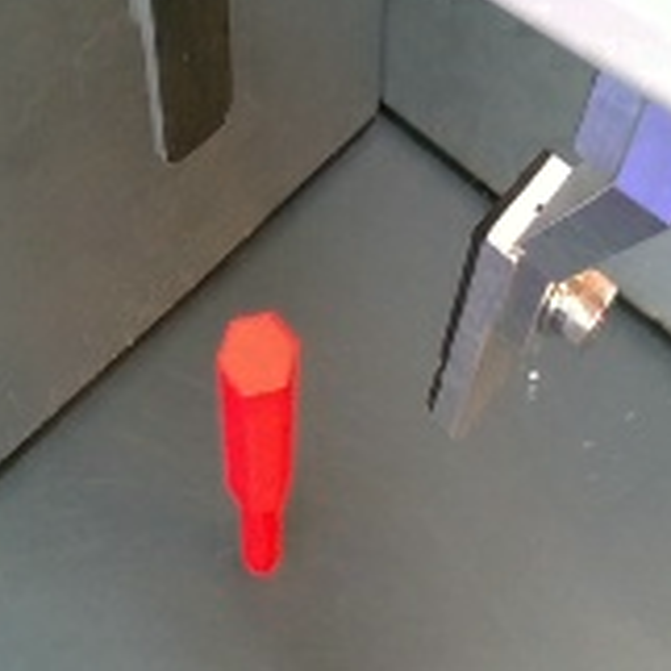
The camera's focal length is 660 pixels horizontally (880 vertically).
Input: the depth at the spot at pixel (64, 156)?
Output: approx. 271mm
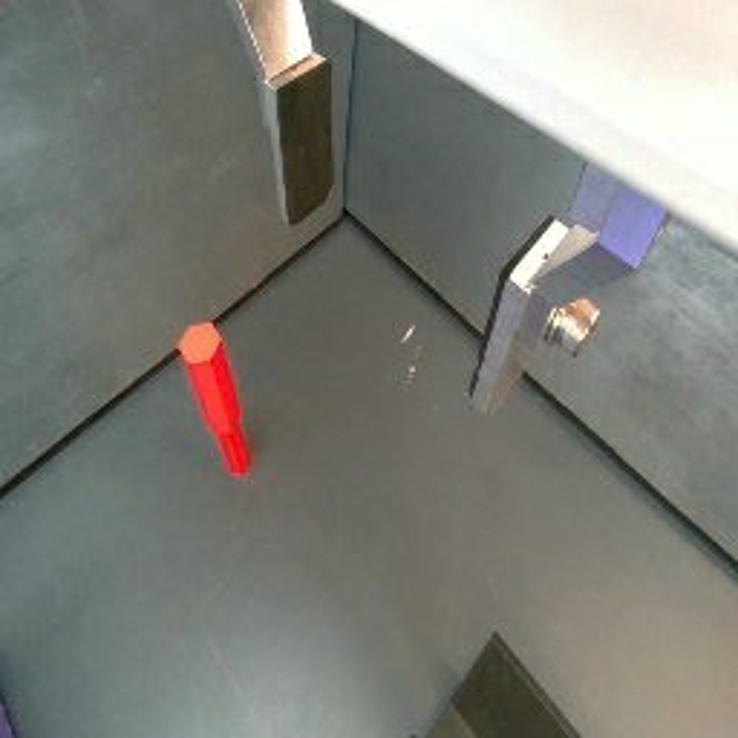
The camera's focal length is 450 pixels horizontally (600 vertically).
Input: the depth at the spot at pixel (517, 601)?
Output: approx. 278mm
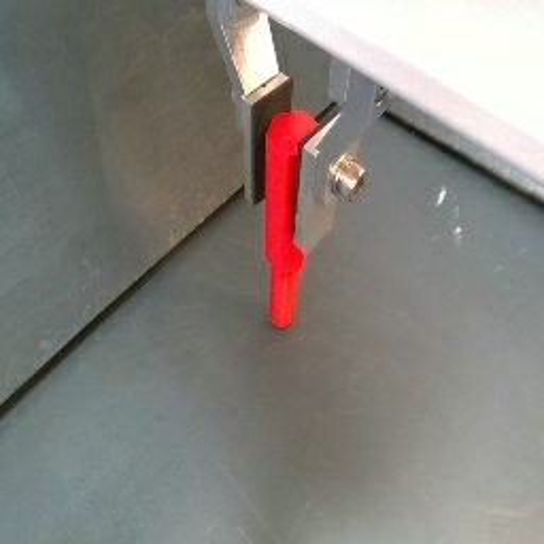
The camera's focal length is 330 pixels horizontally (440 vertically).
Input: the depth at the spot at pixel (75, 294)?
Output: approx. 192mm
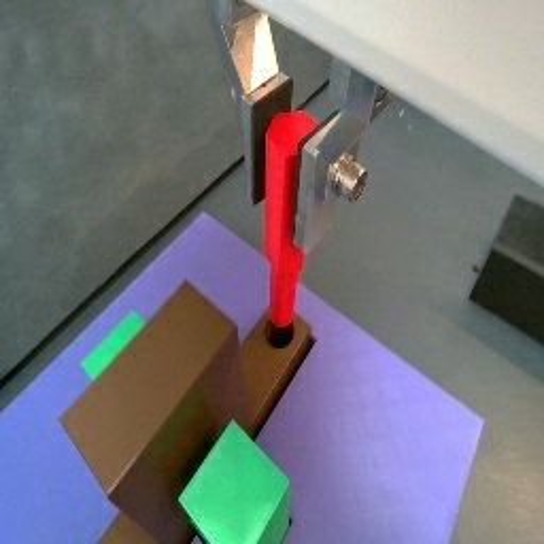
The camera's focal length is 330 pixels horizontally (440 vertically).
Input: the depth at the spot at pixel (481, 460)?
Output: approx. 227mm
